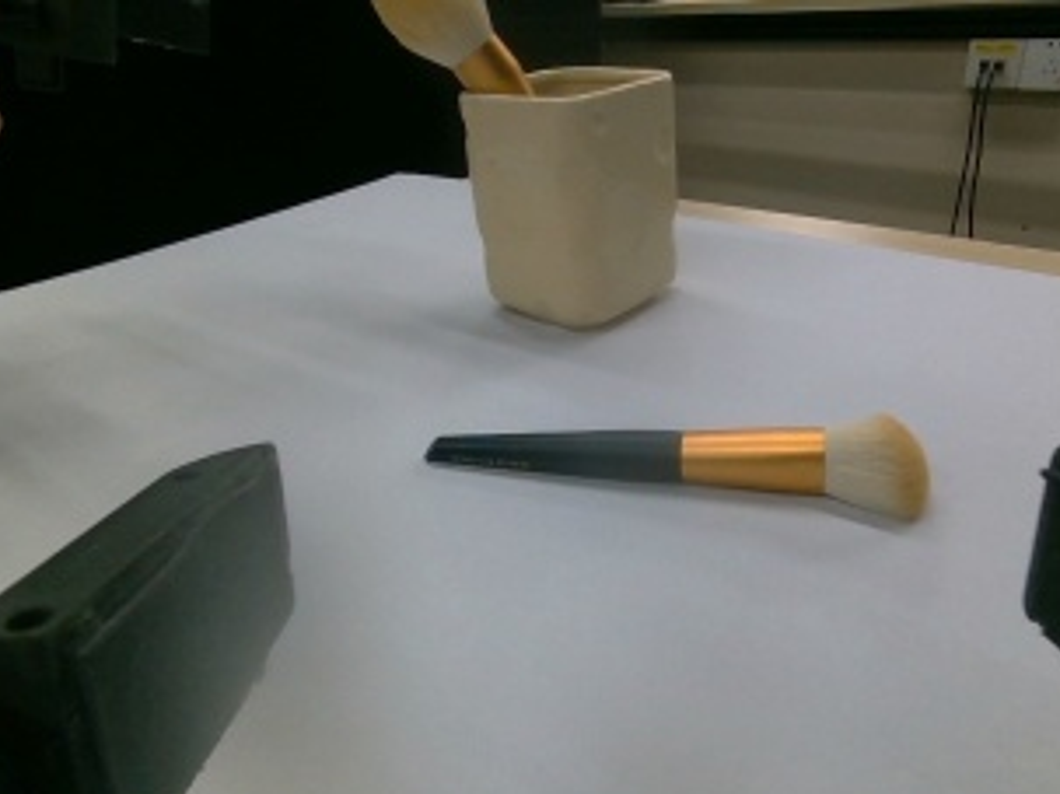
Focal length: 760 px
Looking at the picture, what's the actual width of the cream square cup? about 3.9 inches
